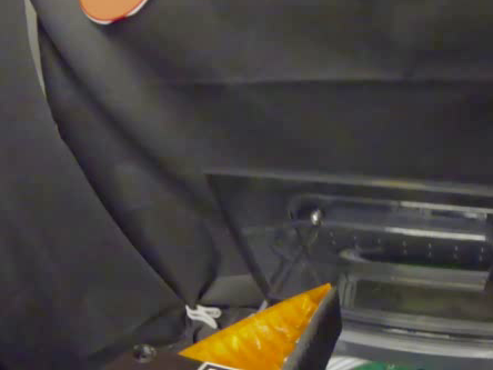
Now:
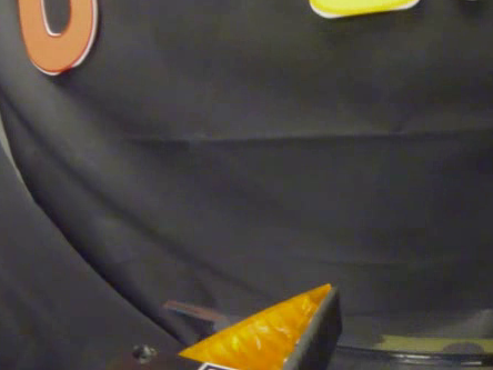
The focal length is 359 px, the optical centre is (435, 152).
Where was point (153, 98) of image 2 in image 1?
[199, 44]
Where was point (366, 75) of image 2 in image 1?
[387, 29]
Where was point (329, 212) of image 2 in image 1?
[342, 153]
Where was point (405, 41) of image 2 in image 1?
[420, 3]
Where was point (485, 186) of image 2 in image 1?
[481, 134]
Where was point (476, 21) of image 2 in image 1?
out of view
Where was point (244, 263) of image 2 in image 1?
[257, 205]
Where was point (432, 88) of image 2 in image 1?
[439, 42]
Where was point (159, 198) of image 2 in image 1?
[186, 139]
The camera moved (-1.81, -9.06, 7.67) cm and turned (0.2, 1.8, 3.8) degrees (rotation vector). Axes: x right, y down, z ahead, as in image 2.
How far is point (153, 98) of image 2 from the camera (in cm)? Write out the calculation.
In image 1: (199, 44)
Lens distortion: too large to triangulate
Depth: about 39.6 cm
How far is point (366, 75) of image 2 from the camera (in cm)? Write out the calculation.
In image 1: (387, 29)
Lens distortion: too large to triangulate
Depth: about 39.8 cm
